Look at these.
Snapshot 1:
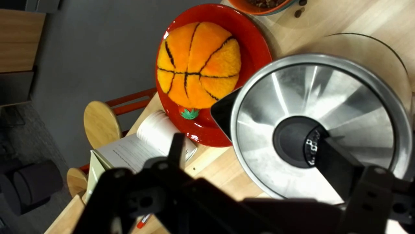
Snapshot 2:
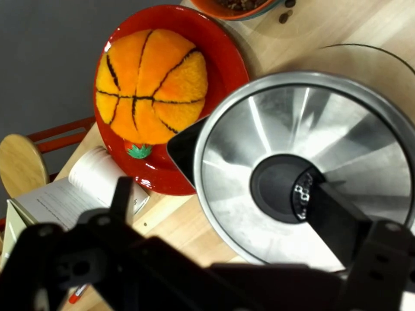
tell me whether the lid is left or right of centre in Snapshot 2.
Right
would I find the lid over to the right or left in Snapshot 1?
Right
